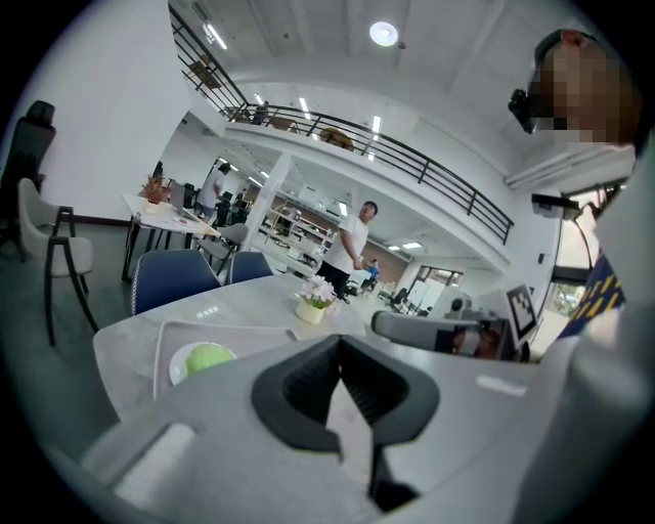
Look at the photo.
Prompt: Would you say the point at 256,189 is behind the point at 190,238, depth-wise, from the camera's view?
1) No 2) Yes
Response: 2

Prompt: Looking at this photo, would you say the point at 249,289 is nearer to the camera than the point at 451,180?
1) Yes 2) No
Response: 1

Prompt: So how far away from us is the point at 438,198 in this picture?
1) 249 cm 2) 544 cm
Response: 1

